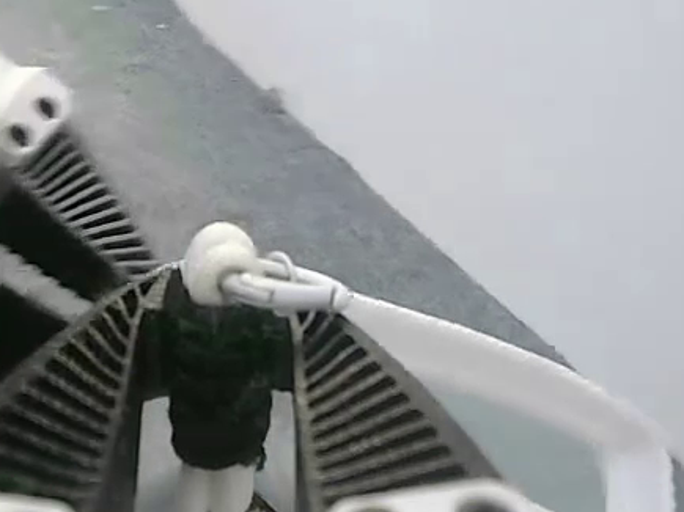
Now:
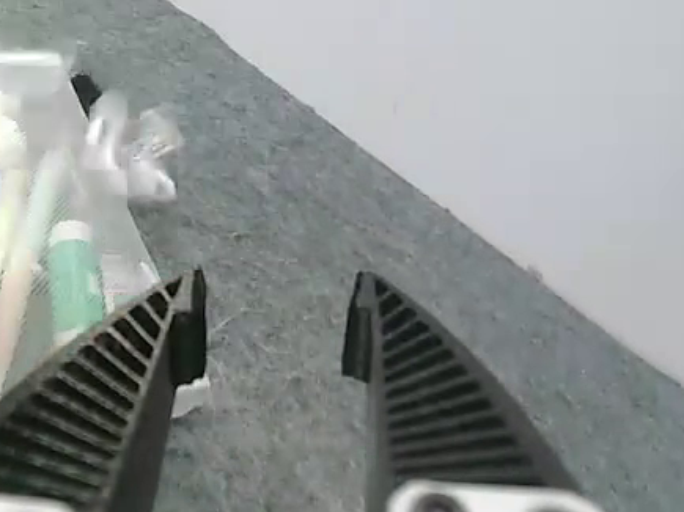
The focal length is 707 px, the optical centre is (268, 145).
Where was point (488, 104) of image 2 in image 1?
[583, 258]
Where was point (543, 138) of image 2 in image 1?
[633, 295]
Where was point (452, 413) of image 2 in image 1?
on the gripper
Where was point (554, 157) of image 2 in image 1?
[643, 314]
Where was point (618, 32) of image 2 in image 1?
out of view
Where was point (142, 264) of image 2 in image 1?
hidden
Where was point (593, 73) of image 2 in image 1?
[679, 241]
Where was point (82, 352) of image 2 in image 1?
on the gripper
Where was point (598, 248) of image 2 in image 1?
out of view
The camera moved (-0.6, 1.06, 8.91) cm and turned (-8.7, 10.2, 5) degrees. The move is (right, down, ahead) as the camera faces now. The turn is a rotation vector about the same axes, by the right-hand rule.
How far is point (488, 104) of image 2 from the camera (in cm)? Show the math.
In image 1: (583, 258)
Lens distortion: small
Corrected for the turn = (583, 258) rotated by (8.7, -10.2, -5) degrees = (443, 125)
Parallax in x = 443 − 488 = -45 px
Pixels from centre = 443 − 268 = 175 px
Depth = (focal length × move right − pixels from centre × move ahead) / parallax = (707 × (-0.6) − 175 × 8.91) / (-45) = (-424.2 − 1559.25) / (-45) = -1983.45 / (-45) = 44.1 cm
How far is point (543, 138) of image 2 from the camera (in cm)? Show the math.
In image 1: (633, 295)
Lens distortion: small
Corrected for the turn = (633, 295) rotated by (8.7, -10.2, -5) degrees = (487, 155)
Parallax in x = 487 − 543 = -56 px
Pixels from centre = 487 − 268 = 219 px
Depth = (focal length × move right − pixels from centre × move ahead) / parallax = (707 × (-0.6) − 219 × 8.91) / (-56) = (-424.2 − 1951.29) / (-56) = -2375.49 / (-56) = 42.4 cm
